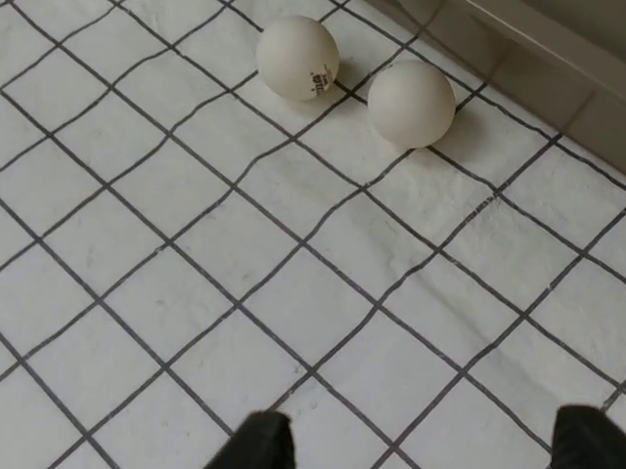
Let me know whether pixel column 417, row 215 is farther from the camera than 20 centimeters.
yes
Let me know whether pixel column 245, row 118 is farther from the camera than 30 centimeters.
yes
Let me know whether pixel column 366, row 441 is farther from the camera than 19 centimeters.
yes
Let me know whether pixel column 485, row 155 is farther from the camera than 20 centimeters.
yes
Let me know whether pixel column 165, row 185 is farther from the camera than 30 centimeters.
yes
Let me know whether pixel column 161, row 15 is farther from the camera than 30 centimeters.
yes
